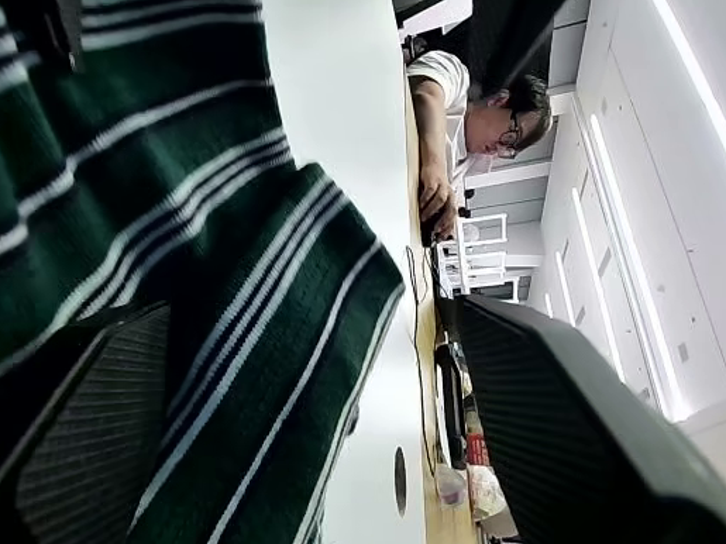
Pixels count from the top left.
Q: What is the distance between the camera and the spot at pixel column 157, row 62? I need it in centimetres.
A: 11 cm
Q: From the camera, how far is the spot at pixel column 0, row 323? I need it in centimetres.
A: 7 cm
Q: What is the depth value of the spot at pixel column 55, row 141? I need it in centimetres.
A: 8 cm
